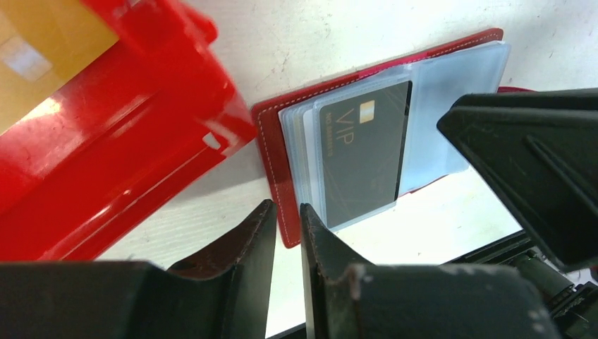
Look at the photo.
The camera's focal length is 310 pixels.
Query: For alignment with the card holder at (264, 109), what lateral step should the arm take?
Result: Roughly 0.011 m left for the card holder at (264, 109).
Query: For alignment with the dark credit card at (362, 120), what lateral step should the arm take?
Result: Roughly 0.039 m right for the dark credit card at (362, 120).
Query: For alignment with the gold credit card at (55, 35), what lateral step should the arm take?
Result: Roughly 0.066 m left for the gold credit card at (55, 35).
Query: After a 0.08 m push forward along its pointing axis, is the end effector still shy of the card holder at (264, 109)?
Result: no
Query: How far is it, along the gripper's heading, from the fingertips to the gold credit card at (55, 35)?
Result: 0.005 m or so.
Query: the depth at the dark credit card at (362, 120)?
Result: I'd say 0.161 m.
